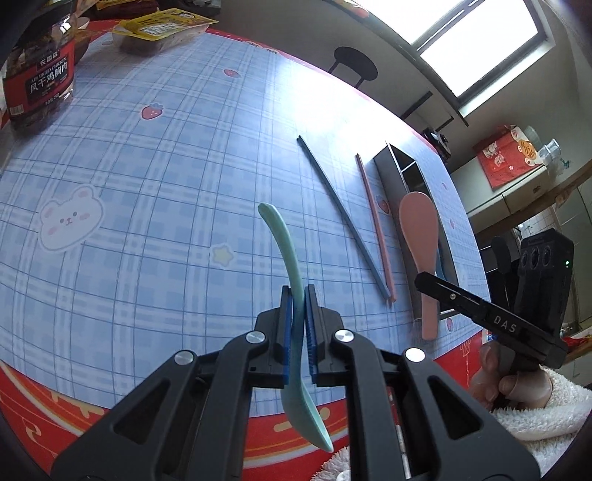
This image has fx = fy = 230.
Which is farther out, the spot at (412, 246) or the spot at (303, 131)?
Answer: The spot at (303, 131).
Compute the depth of the spot at (478, 240) in camera coordinates. No need to be exact. Spell it out.
Answer: One hundred eighty-four centimetres.
Depth estimate for the spot at (134, 304), please. No need to be exact. Spell it out.
Answer: Twelve centimetres.
The spot at (157, 90) is how far from the camera? No need to be exact. Spell it out.
Answer: Nineteen centimetres.
What depth would a depth sensor at the camera report for the spot at (408, 146)? No need to be exact. Spell it out.
Answer: Fifty-one centimetres.
